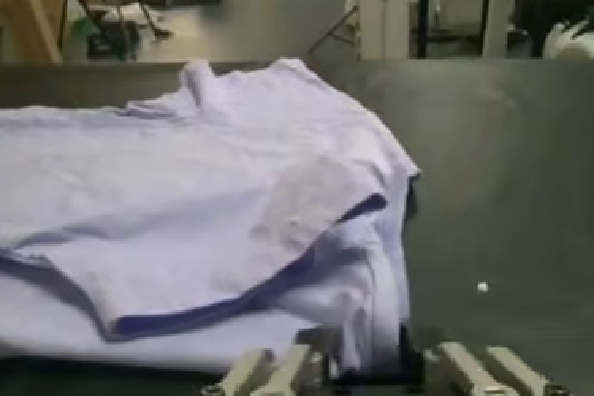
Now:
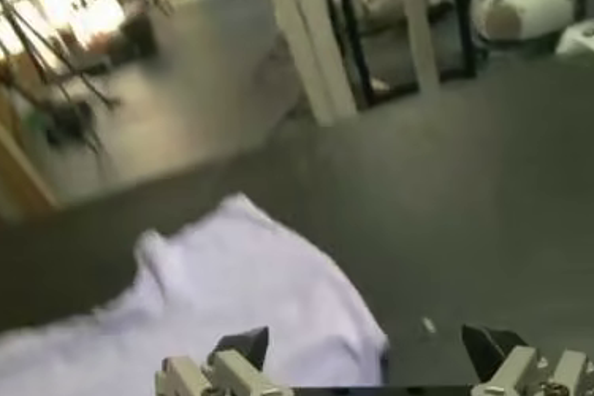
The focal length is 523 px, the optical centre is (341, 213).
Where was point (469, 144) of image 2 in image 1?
[544, 115]
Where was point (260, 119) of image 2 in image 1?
hidden
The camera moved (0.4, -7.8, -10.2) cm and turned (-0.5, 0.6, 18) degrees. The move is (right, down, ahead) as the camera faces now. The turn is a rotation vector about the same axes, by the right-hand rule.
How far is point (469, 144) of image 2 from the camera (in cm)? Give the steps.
Same point in image 1: (544, 115)
Lens distortion: small
Corrected for the turn = (544, 115) rotated by (0.5, -0.6, -18) degrees = (497, 54)
Shift in y = 54 - 144 = -90 px
Pixels from centre = 54 - 213 = -159 px
Depth = (focal length * move down - pixels from centre * move ahead) / shift = (523 * (-7.8) - (-159) * (-10.2)) / (-90) = (-4079.4 - 1621.8) / (-90) = -5701.2 / (-90) = 63.3 cm
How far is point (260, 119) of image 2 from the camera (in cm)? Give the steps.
Same point in image 1: hidden, so can't triangulate
Depth by eye: about 348.3 cm
